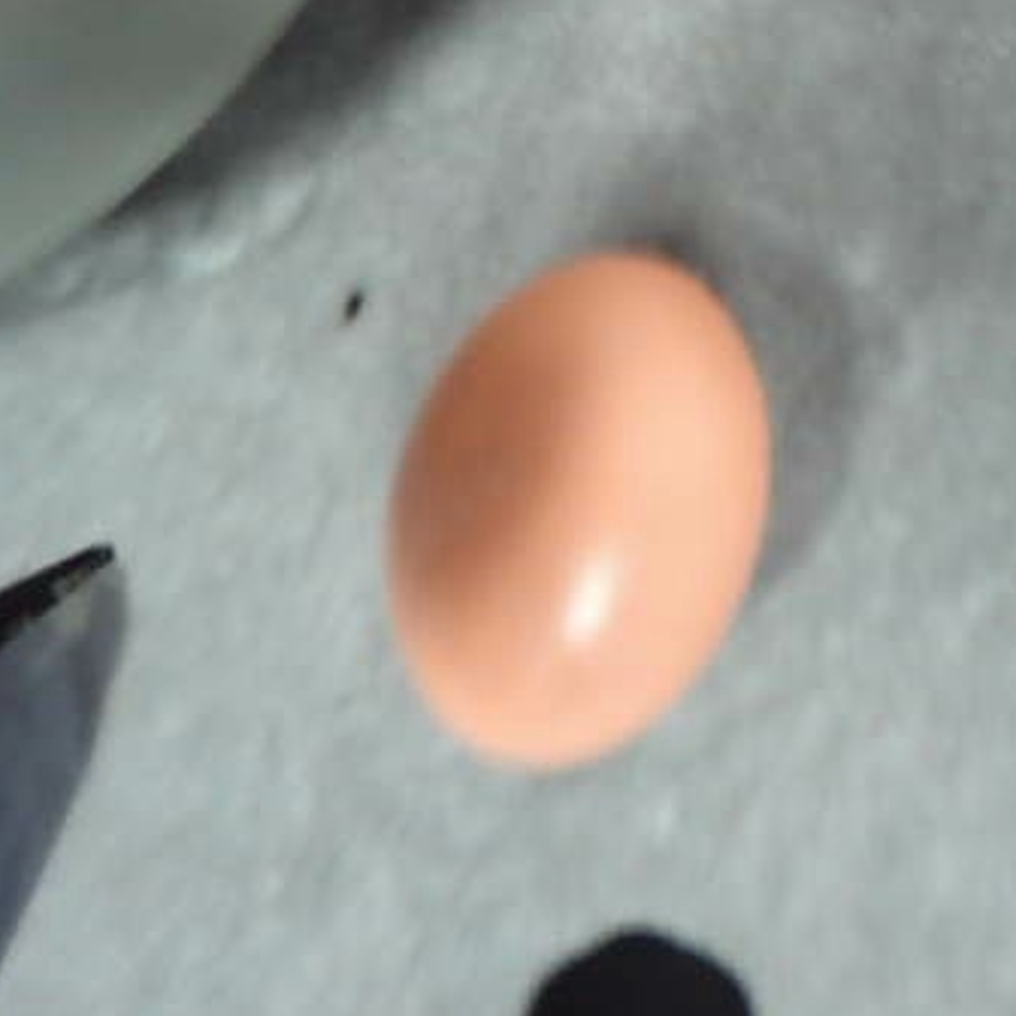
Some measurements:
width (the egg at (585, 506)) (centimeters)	4.2
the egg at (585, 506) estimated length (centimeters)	6.0
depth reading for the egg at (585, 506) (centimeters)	14.6
